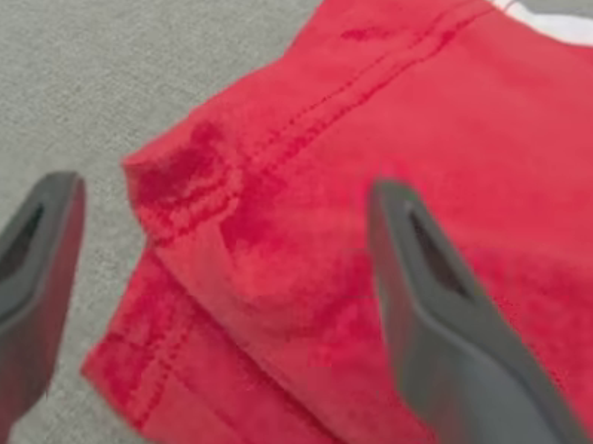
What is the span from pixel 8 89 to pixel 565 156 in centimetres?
20.8

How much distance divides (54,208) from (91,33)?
22.1 cm

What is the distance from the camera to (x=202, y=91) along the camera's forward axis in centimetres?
25.4

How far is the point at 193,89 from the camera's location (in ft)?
0.84

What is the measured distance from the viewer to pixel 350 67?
0.17m

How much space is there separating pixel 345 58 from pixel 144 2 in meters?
0.17

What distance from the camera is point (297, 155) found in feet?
0.50

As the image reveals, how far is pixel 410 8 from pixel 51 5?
0.674ft

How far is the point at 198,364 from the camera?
14.6cm

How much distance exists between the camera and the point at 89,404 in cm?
17.3

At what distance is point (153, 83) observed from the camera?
26.1 cm

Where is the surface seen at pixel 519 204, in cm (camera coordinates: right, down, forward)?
(4.1, -0.4, 14.1)

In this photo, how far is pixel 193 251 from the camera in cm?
14.7

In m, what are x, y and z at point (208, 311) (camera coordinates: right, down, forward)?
(-0.018, 0.017, 0.145)

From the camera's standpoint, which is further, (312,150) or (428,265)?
(312,150)

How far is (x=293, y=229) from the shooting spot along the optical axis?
0.466 feet

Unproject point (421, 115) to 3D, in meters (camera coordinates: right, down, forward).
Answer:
(0.027, -0.024, 0.159)

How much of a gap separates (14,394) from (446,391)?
4.7 centimetres

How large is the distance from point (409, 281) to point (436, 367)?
0.035 ft
